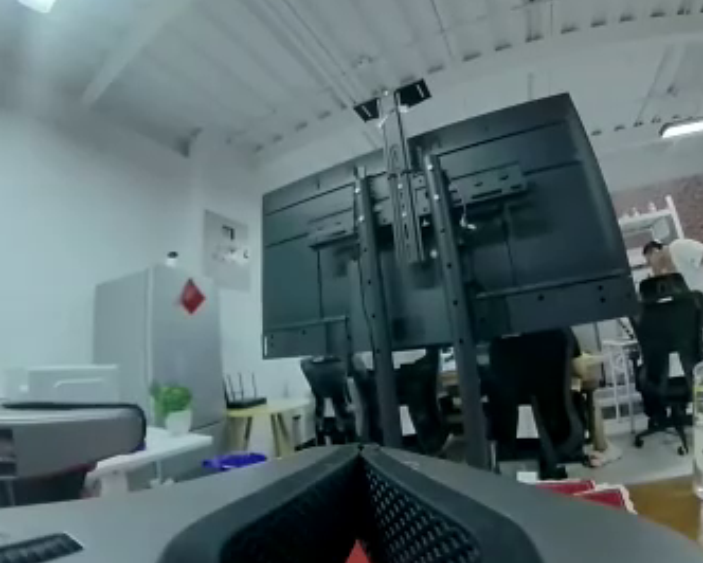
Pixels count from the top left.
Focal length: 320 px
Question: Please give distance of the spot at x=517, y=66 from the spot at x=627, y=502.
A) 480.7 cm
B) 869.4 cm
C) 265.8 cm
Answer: C) 265.8 cm

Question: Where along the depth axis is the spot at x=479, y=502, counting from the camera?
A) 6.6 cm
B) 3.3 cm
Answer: A) 6.6 cm

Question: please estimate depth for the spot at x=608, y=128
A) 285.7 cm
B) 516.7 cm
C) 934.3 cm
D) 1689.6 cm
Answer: A) 285.7 cm

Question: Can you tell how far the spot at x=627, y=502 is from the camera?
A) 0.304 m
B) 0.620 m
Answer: A) 0.304 m

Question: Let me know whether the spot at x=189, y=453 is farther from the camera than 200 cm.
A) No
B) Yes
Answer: A) No

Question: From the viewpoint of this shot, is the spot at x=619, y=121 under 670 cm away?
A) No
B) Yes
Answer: B) Yes

